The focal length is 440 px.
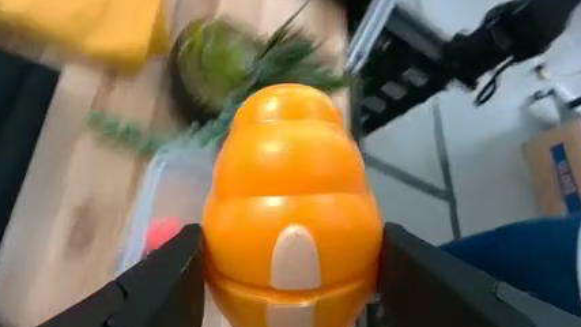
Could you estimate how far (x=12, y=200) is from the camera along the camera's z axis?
9.98 inches

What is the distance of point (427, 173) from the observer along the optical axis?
7.756 feet

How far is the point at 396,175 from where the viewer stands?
7.140 feet

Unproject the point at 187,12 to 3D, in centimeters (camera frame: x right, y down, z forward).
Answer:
(-10.3, -14.9, 43.3)

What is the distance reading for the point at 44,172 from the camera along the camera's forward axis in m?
0.285

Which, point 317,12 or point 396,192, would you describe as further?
point 396,192

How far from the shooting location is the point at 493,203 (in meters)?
2.675

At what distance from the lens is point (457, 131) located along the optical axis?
280.2 centimetres

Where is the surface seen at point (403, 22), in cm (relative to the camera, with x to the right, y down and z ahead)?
(17.1, -21.5, 69.0)

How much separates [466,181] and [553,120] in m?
1.908

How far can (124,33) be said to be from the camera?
0.356 meters

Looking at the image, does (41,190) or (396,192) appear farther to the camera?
(396,192)

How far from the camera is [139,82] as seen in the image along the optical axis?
0.362 m

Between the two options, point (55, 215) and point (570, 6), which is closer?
point (55, 215)

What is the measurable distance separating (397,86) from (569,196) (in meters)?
2.745

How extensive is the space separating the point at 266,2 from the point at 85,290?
0.384m

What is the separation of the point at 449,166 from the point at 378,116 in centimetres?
188.8

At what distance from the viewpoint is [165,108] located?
1.208 ft

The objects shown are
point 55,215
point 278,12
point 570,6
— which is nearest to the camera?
point 55,215

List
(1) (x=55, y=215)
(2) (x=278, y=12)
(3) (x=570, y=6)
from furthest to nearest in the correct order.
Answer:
(3) (x=570, y=6) → (2) (x=278, y=12) → (1) (x=55, y=215)

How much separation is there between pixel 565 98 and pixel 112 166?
15.787ft

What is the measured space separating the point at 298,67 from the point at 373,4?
0.292 meters

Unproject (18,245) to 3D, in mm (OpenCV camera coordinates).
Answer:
(-168, 51, 257)
